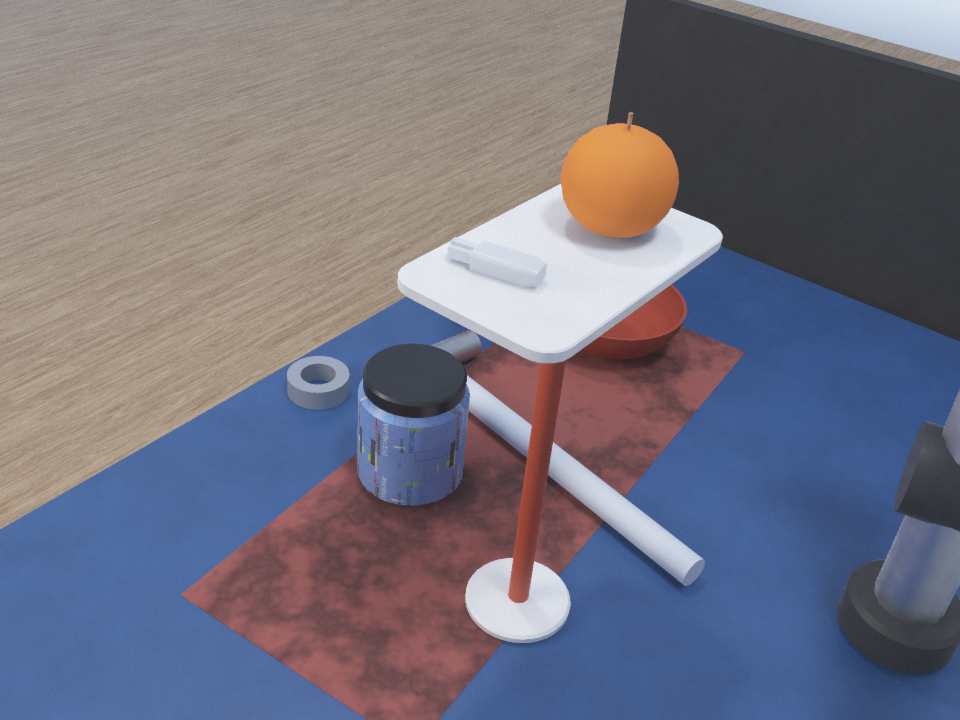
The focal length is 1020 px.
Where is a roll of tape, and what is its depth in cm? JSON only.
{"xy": [319, 392], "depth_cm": 90.6}
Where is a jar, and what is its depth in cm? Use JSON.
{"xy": [412, 424], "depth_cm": 77.0}
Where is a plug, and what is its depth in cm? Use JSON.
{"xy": [499, 262], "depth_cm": 54.0}
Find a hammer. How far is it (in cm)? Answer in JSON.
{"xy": [578, 475], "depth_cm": 83.5}
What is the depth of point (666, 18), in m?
1.197
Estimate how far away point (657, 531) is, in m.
0.787
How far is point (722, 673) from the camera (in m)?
0.715
